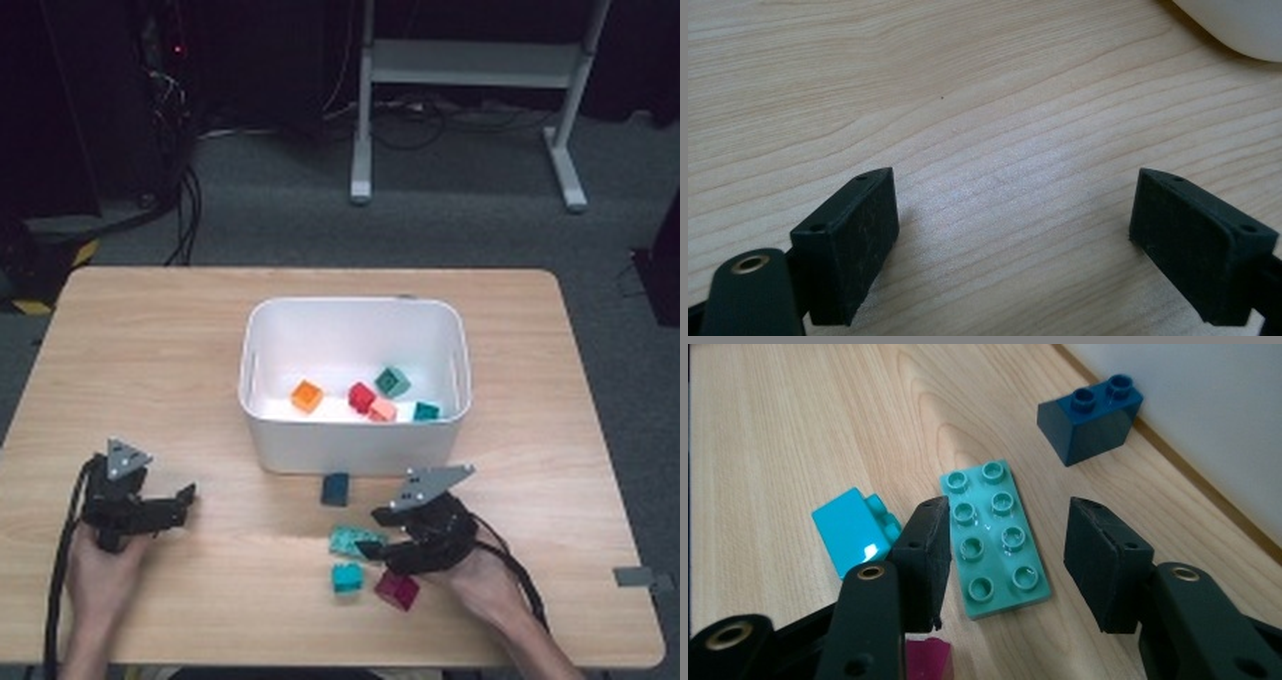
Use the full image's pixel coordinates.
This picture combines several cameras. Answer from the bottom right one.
The physical width of the navy brick at [1090, 418] comes out to 4.3 cm.
